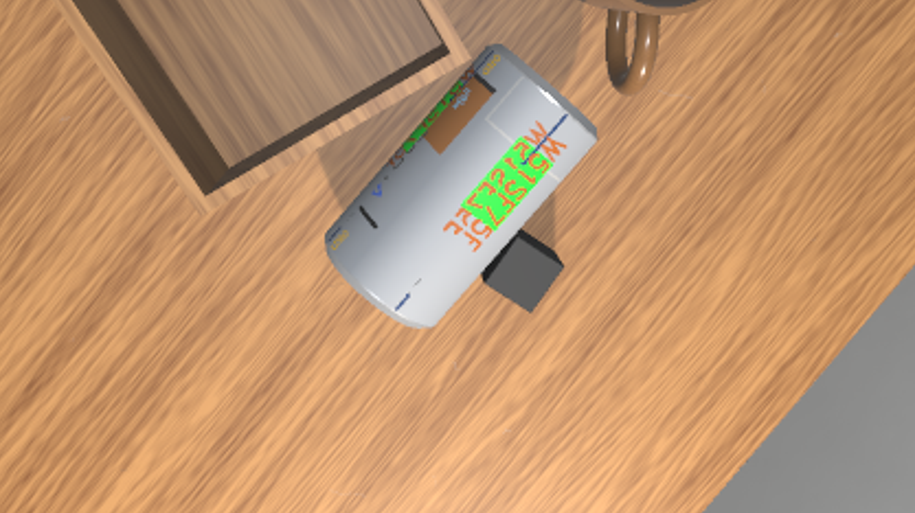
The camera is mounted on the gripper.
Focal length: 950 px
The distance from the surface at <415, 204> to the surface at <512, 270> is 71 mm.
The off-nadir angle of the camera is 17°.
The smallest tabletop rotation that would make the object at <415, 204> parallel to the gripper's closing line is 48°.
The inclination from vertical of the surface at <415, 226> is 73°.
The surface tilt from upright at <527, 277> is 90°.
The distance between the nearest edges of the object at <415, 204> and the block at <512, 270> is 5 mm.
